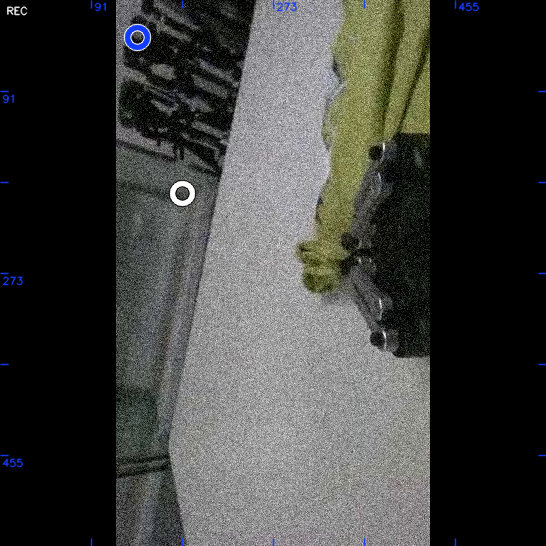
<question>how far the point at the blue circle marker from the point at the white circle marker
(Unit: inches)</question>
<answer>Approximately 22.7 inches.</answer>
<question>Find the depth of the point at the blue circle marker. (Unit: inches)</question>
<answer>Approximately 41.4 inches.</answer>
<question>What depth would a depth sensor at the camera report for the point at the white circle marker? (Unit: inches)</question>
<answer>Approximately 46.2 inches.</answer>
